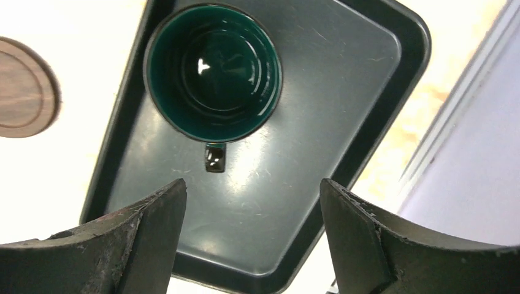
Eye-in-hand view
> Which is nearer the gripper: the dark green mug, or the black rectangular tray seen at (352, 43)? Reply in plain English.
The dark green mug is the nearer one.
